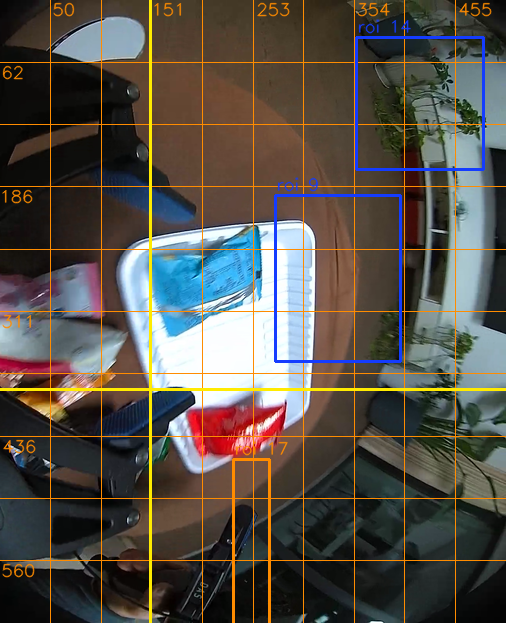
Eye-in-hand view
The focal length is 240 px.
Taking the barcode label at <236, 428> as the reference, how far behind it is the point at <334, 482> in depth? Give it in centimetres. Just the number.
186.0

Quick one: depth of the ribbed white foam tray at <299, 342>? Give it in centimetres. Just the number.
35.2

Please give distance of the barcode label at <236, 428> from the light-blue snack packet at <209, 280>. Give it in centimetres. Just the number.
20.6

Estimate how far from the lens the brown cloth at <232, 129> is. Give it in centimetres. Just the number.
22.9

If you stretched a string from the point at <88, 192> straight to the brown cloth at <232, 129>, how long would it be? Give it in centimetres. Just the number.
17.6

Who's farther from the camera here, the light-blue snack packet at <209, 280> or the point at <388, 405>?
point at <388, 405>

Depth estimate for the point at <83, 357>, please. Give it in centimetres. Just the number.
16.2

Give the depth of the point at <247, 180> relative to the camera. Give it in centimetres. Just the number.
26.2

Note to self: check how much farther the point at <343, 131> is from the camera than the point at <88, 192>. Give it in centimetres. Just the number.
87.0

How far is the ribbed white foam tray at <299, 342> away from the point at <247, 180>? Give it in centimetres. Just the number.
23.5

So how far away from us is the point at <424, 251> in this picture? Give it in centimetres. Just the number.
154.8

